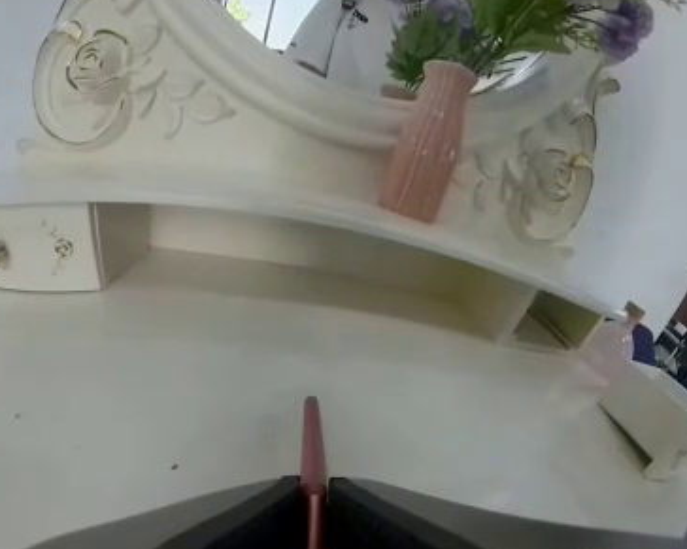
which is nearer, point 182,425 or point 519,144 point 182,425
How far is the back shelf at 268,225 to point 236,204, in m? 0.123 m
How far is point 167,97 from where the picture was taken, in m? 0.232 m
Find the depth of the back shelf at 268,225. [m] 0.303 m
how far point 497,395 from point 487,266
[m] 0.105 m
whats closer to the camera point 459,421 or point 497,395 point 459,421
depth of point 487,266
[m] 0.225 m
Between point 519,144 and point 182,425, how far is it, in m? 0.410 m
